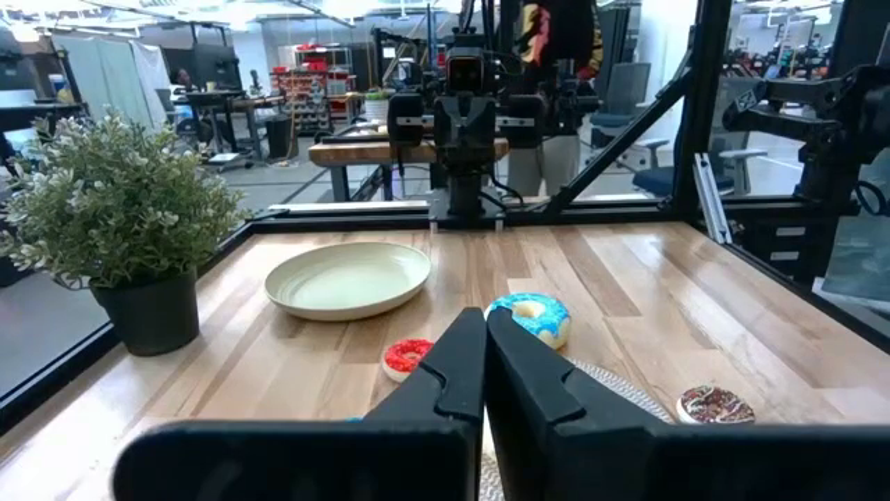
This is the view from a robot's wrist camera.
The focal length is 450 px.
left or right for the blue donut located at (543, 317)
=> Right
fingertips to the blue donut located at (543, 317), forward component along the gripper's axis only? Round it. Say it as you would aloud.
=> Twenty-eight centimetres
